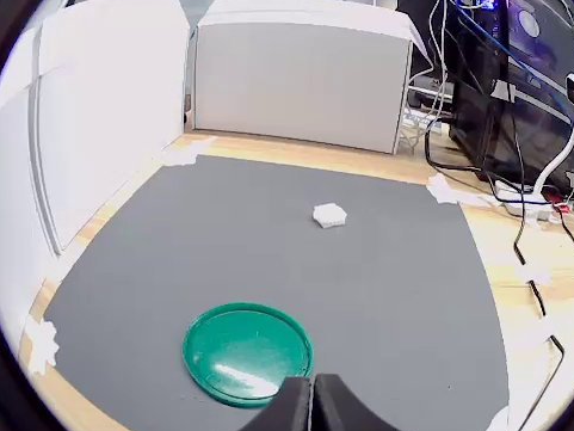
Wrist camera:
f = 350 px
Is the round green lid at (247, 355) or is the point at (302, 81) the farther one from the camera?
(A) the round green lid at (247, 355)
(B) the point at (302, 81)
B
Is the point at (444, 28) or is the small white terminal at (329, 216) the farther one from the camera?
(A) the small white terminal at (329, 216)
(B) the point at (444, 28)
B
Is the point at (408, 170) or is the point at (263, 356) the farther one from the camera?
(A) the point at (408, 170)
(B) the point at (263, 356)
A
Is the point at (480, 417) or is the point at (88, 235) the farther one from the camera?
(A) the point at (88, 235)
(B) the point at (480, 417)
A
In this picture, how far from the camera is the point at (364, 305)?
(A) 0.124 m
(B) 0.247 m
B
